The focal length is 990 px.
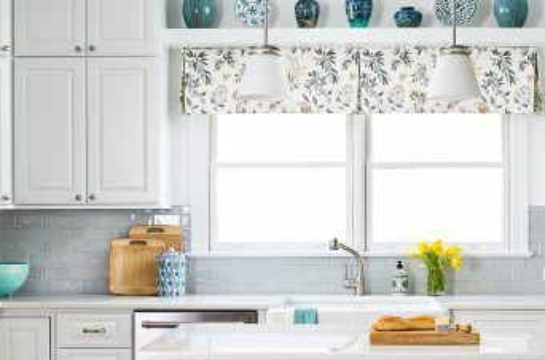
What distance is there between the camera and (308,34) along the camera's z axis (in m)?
5.54

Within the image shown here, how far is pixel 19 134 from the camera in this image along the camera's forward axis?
5512 mm

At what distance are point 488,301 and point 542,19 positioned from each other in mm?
1719

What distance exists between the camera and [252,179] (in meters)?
5.80

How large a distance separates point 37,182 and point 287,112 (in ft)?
4.65

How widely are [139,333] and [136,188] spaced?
0.82 metres

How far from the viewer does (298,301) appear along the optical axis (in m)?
5.19

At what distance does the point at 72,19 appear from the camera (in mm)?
5508

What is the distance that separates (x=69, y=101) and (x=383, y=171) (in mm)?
1793

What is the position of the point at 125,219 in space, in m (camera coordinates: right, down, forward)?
(-0.84, 0.23, 5.79)

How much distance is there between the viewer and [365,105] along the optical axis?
5.55 m

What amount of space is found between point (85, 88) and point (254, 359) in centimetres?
274

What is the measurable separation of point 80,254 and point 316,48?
5.88ft

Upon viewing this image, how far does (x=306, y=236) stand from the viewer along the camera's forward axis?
5.75 meters

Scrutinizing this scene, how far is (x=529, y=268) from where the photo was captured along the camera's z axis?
558 cm

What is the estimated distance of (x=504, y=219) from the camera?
5646 mm

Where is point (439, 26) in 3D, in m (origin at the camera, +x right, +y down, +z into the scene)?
(0.96, -0.88, 5.67)

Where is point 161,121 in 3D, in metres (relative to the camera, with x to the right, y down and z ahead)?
(-0.60, -0.32, 5.51)
